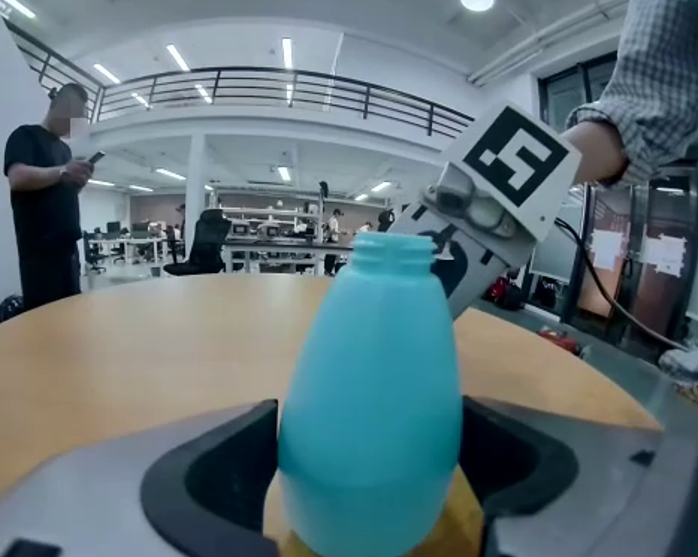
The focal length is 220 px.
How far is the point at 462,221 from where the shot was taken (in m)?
0.161

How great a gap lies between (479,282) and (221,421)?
7.14 inches

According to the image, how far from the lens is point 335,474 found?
0.061 meters

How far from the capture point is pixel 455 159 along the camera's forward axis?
0.453 feet

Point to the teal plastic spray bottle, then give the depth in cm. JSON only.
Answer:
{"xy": [371, 389], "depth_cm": 6.3}

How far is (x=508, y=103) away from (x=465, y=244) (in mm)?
110

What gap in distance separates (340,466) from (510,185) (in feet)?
0.566

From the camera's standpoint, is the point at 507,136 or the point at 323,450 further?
the point at 507,136

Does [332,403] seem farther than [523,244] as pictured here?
No

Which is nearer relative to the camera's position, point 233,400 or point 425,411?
point 425,411

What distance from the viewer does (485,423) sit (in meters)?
0.062

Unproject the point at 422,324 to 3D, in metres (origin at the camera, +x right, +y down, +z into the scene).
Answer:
(0.023, 0.015, 0.068)

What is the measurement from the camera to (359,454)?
6.0 cm

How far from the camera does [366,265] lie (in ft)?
0.246

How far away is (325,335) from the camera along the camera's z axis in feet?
0.242

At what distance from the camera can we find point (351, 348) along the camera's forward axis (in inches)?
2.64

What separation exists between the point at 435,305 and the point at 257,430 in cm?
7.6

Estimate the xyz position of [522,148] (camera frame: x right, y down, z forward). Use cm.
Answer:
(11.1, -8.7, 11.3)
